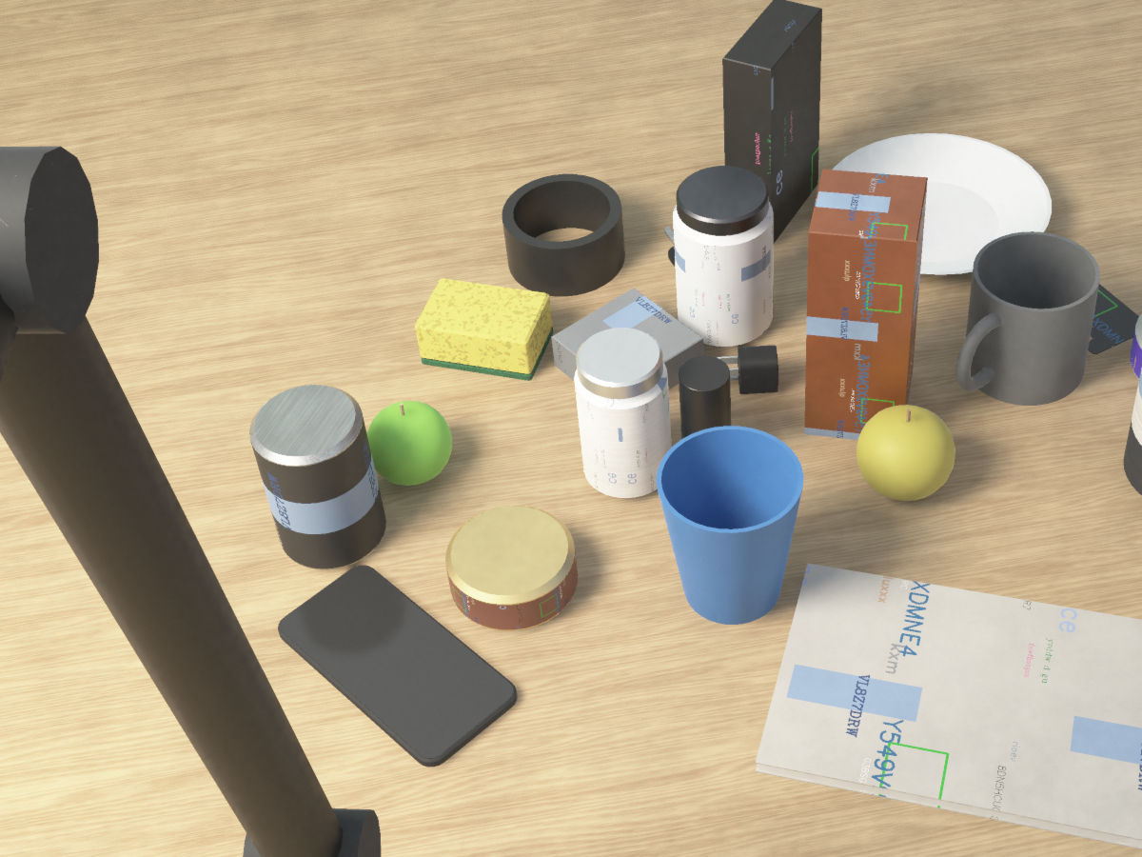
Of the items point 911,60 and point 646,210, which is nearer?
point 646,210

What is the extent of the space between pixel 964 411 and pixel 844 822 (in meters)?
0.353

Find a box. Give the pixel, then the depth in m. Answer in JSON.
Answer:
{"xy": [861, 298], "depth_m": 1.163}

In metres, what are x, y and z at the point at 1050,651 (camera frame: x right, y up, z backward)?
(0.296, -0.138, -1.102)

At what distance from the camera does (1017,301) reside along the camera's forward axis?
1306mm

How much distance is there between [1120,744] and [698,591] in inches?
10.58

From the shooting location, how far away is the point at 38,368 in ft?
1.790

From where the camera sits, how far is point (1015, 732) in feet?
3.484

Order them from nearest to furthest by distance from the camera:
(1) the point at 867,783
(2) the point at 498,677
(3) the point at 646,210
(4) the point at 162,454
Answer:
(1) the point at 867,783
(2) the point at 498,677
(4) the point at 162,454
(3) the point at 646,210

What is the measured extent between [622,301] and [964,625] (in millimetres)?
370

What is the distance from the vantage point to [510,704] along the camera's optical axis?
3.646 ft

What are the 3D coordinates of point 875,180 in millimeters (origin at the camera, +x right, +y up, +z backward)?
(199, 162, -1166)

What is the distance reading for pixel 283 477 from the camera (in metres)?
1.144

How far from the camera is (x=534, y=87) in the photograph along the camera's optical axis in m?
1.596

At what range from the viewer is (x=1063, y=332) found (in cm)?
122.0

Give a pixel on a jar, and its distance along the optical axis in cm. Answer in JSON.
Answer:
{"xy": [622, 410], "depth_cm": 116.7}

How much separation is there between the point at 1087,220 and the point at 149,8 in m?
0.920

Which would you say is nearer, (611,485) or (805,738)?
(805,738)

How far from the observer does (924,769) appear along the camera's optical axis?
104.9 centimetres
